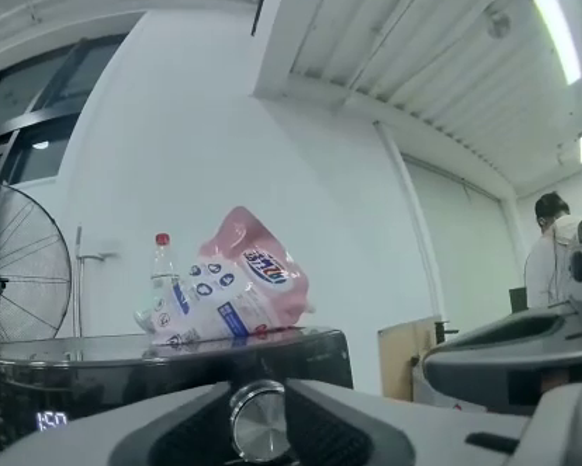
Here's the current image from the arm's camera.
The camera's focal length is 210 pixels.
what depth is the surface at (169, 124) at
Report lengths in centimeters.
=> 108 centimeters
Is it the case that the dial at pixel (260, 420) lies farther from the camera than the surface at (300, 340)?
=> no
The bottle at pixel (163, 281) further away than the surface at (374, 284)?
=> no
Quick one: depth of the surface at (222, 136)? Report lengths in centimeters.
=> 117 centimeters
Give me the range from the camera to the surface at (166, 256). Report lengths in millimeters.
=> 407 millimeters
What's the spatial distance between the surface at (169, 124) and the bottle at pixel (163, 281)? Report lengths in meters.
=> 1.12 meters
